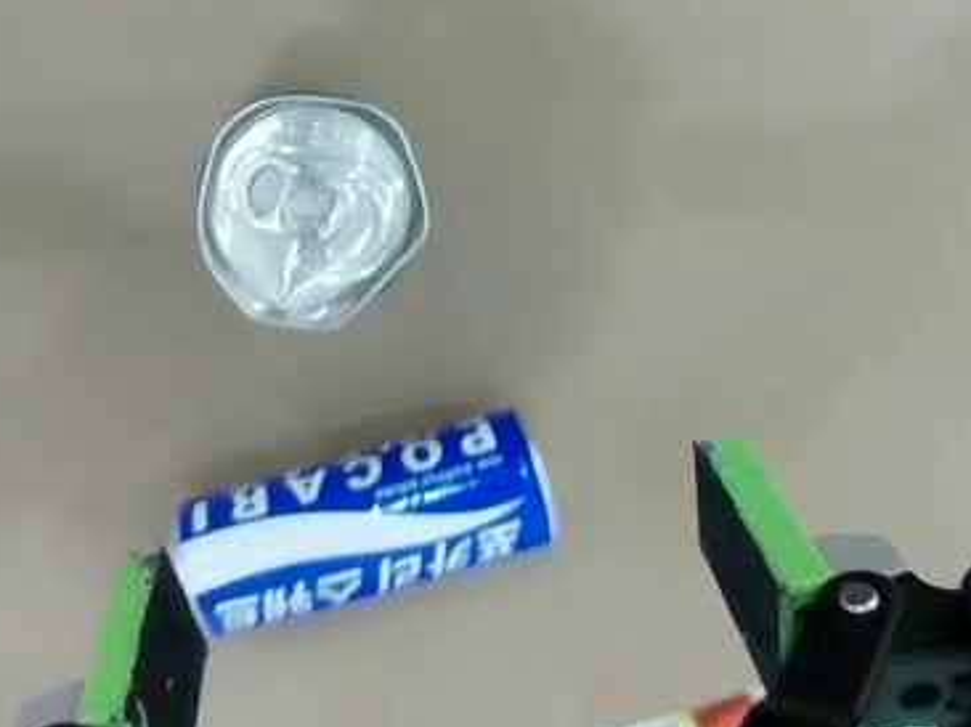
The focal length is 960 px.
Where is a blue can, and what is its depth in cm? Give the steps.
Pixel: (372, 524)
Edge pixels: (343, 460), (382, 596)
Apparent size = sqrt((382 - 343)**2 + (596 - 460)**2) = 141 px
Physical size ~ 4.4 cm
Distance from the camera = focal length * physical size / apparent size = 960 * 4.4 / 141 = 30.0 cm
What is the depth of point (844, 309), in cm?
33.3
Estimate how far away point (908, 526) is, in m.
0.368
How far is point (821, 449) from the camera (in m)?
0.348
